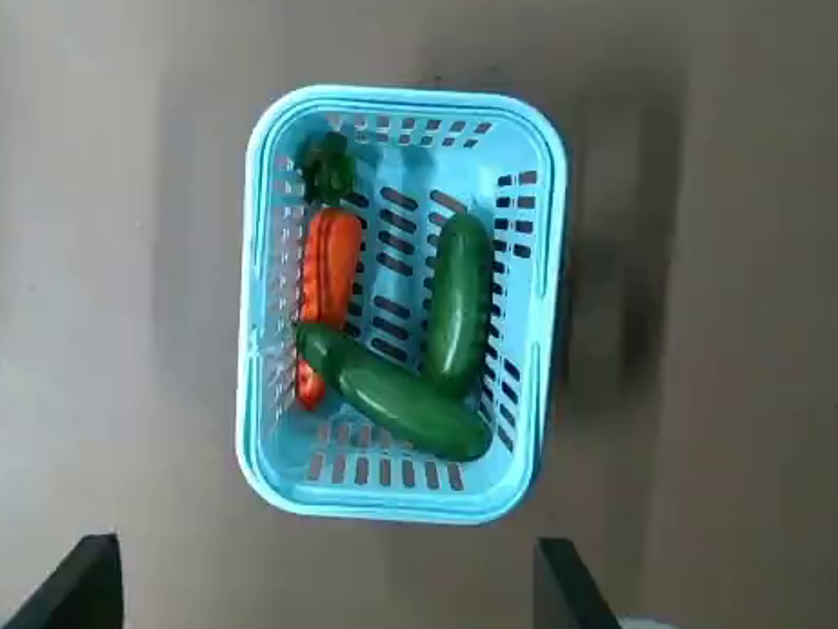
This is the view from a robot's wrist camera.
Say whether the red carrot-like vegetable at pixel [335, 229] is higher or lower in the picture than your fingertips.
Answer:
Higher.
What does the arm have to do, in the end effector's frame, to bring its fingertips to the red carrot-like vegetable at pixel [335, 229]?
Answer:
2.1 cm to the left, 6.1 cm up, 40.3 cm forward.
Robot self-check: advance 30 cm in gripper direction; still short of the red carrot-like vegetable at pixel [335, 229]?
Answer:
Yes.
